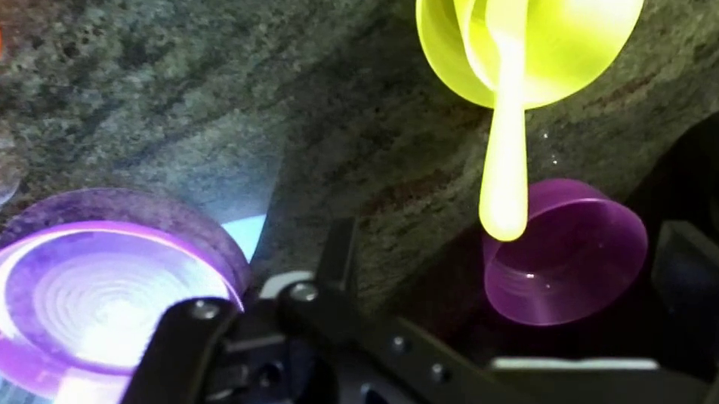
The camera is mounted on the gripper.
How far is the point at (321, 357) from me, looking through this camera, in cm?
10.2 centimetres

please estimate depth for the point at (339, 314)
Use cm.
10.9 centimetres

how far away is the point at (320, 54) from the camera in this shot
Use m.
0.330 metres

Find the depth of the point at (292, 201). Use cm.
39.2 centimetres

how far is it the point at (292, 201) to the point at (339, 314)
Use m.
0.287 metres

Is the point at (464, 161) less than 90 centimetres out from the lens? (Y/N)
Y

